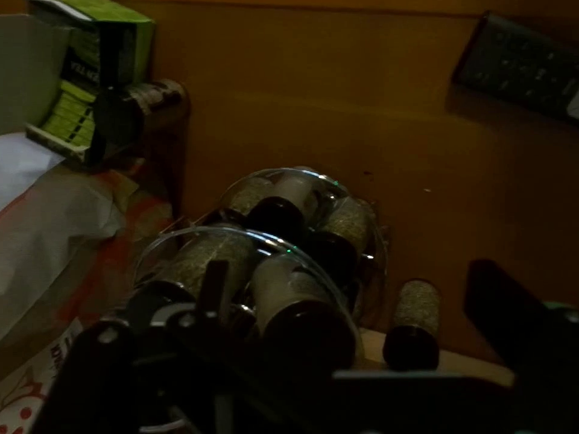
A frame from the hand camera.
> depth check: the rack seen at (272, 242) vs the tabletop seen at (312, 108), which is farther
tabletop
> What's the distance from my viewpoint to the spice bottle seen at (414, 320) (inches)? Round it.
15
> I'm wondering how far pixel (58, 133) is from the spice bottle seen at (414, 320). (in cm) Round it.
37
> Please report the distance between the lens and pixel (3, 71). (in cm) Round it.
36
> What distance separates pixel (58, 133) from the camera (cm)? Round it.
41
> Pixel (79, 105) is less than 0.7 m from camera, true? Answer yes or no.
Yes.
